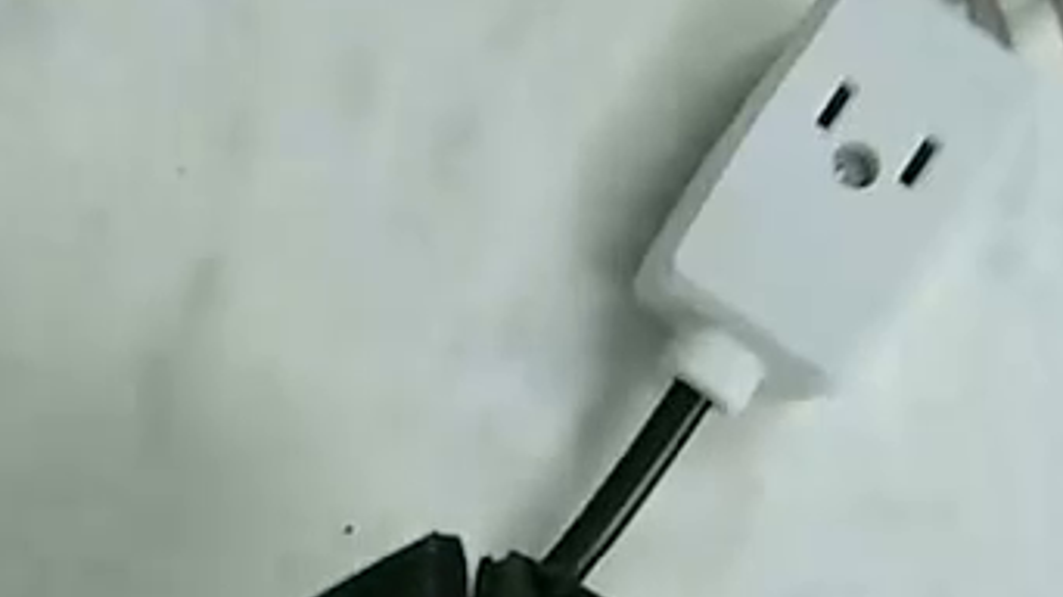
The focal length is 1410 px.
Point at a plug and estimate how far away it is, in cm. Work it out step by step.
Pixel: (862, 150)
Edges: (696, 385), (956, 17)
Size in pixels = sqrt((956 - 696)^2 + (385 - 17)^2) = 451 px
Real size: about 5.6 cm
Distance = focal length * real size / size in pixels = 1410 * 5.6 / 451 = 17.5 cm
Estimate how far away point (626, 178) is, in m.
0.193
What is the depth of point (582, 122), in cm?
19.3
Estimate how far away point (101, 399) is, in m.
0.185
